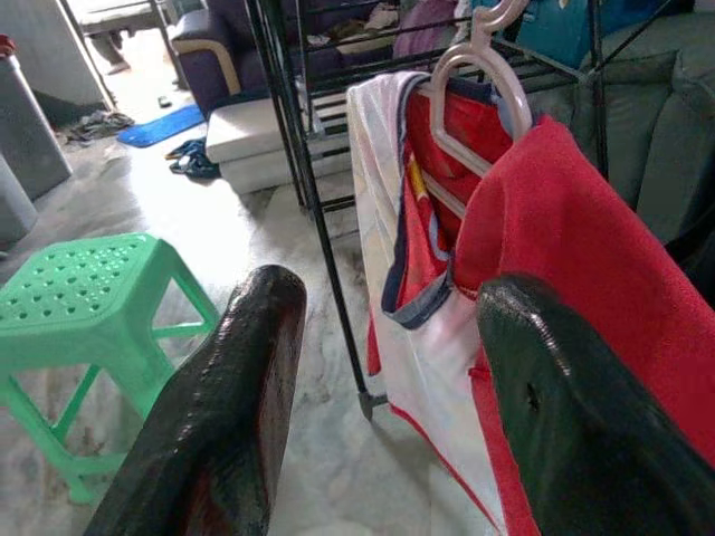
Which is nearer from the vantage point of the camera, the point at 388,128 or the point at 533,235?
the point at 533,235

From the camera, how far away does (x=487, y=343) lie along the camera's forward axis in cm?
9.9

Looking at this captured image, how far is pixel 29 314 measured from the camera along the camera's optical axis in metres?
0.68

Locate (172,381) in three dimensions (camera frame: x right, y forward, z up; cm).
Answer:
(-2.7, 6.4, -1.6)

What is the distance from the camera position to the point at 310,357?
105.4 cm

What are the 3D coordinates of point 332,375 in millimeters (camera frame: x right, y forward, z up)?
(-63, 1010, -238)

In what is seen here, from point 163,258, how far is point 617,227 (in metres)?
0.77

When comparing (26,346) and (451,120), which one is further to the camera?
(26,346)

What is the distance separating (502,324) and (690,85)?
905 millimetres

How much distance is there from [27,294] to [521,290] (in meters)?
0.84

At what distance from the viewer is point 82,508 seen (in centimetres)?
85.0

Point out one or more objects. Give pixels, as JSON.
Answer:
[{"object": "pale hanger", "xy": [480, 60]}]

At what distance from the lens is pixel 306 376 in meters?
1.02

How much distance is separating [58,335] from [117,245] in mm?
201

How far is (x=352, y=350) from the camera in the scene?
2.813 ft

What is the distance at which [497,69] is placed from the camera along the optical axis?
20.8cm

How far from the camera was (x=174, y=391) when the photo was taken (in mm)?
61

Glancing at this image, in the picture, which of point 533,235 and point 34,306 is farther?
point 34,306
